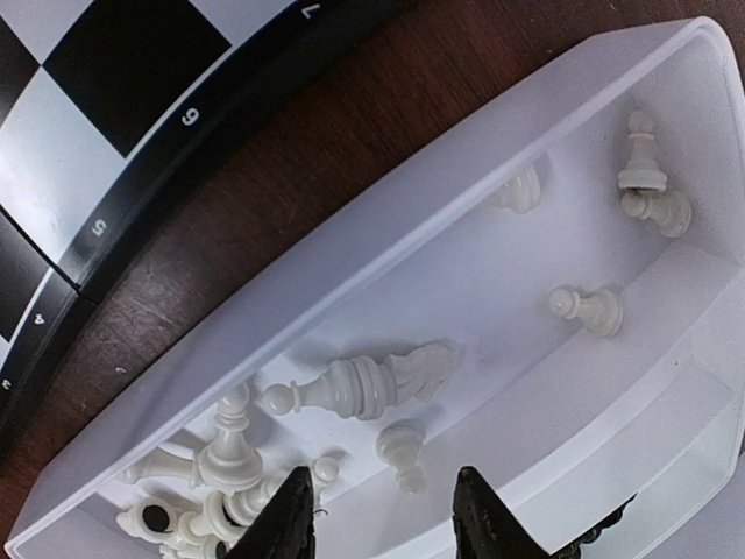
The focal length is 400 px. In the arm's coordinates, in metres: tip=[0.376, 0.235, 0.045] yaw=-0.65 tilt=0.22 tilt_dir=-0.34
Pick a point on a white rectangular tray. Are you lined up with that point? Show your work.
White rectangular tray: at (575, 422)
Where the gripper would land: (364, 419)
Gap right in the picture ≈ 0.059 m
Gap up in the picture ≈ 0.006 m
Picture right, in the arm's axes = (cos(yaw), sin(yaw)) = (cos(-0.65), sin(-0.65)) = (0.796, -0.605)
Picture up, in the arm's axes = (-sin(yaw), cos(yaw)) = (0.605, 0.796)
Move = gap right * picture right + gap up * picture up = 0.059 * (0.796, -0.605) + 0.006 * (0.605, 0.796) = (0.051, -0.031) m
Goal = tip + move = (0.376, 0.235) + (0.051, -0.031) = (0.427, 0.204) m
Distance to move = sqrt(0.051^2 + (-0.031)^2) = 0.060 m
Lined up (within 0.02 m)? 0.060 >= 0.02, so no
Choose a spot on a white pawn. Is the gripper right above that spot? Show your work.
White pawn: at (601, 309)
Where the gripper would land: (364, 419)
Gap right in the picture ≈ 0.075 m
Gap up in the picture ≈ 0.034 m
Picture right, in the arm's axes = (cos(yaw), sin(yaw)) = (cos(-0.65), sin(-0.65)) = (0.796, -0.605)
Picture up, in the arm's axes = (-sin(yaw), cos(yaw)) = (0.605, 0.796)
Move = gap right * picture right + gap up * picture up = 0.075 * (0.796, -0.605) + 0.034 * (0.605, 0.796) = (0.080, -0.018) m
Goal = tip + move = (0.376, 0.235) + (0.080, -0.018) = (0.456, 0.217) m
Distance to move = sqrt(0.080^2 + (-0.018)^2) = 0.082 m
Lined up (within 0.02 m)? 0.082 >= 0.02, so no
